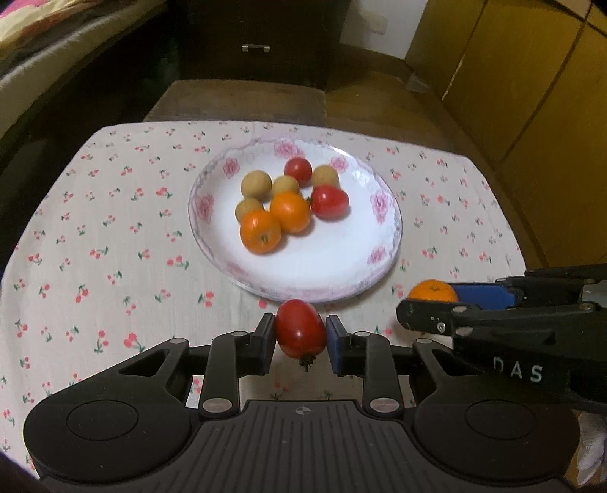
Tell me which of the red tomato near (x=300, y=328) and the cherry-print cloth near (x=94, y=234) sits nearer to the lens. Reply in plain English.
Of the red tomato near (x=300, y=328) and the cherry-print cloth near (x=94, y=234), the shallower in depth is the red tomato.
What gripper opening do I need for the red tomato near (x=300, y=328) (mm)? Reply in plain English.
From the image, the width of the red tomato near (x=300, y=328) is estimated at 33 millimeters.
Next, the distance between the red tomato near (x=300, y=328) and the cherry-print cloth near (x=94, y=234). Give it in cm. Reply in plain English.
The Euclidean distance from the red tomato near (x=300, y=328) to the cherry-print cloth near (x=94, y=234) measures 21.8 centimeters.
